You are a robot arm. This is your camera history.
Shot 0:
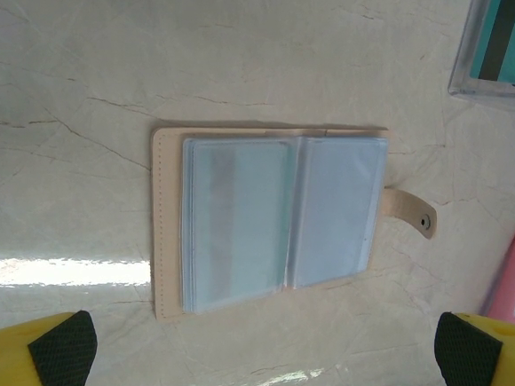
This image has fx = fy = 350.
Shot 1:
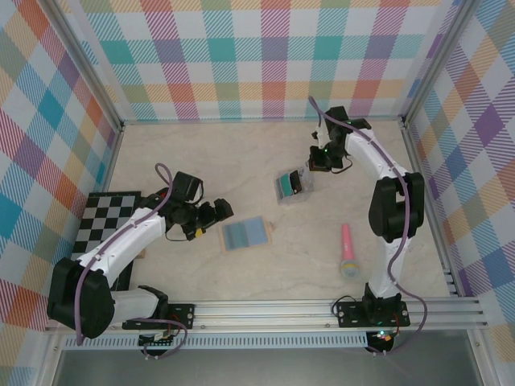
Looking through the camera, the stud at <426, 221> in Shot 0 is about 23.0 cm away.
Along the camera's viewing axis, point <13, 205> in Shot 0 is 14.3 cm out.
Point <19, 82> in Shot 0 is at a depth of 13.3 cm.
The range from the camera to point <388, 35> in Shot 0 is 21.4 cm.
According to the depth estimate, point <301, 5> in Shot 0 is 18.0 cm from the camera.
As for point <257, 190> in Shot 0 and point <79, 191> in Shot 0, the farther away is point <257, 190> in Shot 0.
